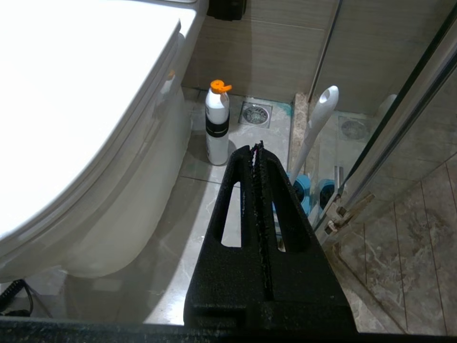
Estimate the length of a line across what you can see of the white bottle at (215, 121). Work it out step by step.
Real size ≈ 5.6 cm
Edges: (206, 121), (228, 122)
Apparent size = √((228 − 206)² + (122 − 121)²) = 22 px
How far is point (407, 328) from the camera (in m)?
0.643
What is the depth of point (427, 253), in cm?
75.0
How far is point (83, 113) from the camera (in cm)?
39.6
